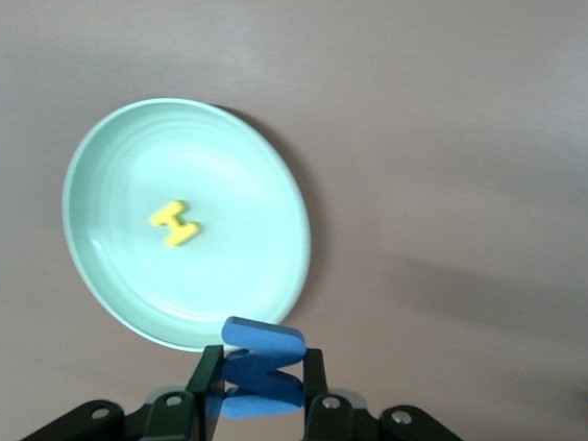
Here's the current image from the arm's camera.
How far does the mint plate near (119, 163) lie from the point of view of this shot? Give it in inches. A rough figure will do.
Close to 12 in.
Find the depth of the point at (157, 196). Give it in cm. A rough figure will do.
Roughly 32 cm from the viewpoint.
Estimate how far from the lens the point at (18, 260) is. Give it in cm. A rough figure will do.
The depth is 38 cm.
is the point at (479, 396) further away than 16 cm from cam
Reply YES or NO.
YES
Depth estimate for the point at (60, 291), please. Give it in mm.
The point at (60, 291) sits about 377 mm away.
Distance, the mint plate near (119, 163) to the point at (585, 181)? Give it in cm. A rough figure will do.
Straight line: 33 cm.
